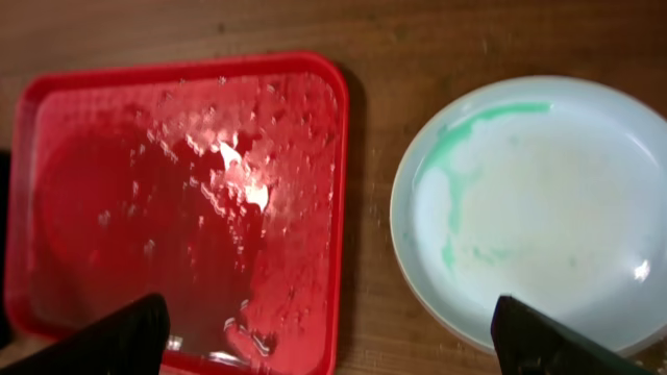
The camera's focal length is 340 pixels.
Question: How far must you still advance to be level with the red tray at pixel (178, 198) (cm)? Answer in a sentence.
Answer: The along-axis distance from the fingertips to the red tray at pixel (178, 198) works out to 22.7 cm.

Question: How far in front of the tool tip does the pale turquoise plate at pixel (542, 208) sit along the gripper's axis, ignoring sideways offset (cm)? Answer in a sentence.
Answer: Depth-wise, along the approach, the pale turquoise plate at pixel (542, 208) lies in front of the fingers by 13.9 cm.

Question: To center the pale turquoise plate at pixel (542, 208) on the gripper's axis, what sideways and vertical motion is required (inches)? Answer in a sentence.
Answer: To line the gripper up with the pale turquoise plate at pixel (542, 208) in its own frame, it should move 5.9 in right and 1.7 in down.

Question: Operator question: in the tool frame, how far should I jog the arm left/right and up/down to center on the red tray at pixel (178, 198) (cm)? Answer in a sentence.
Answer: To line the gripper up with the red tray at pixel (178, 198) in its own frame, it should move 15.2 cm left and 7.9 cm down.

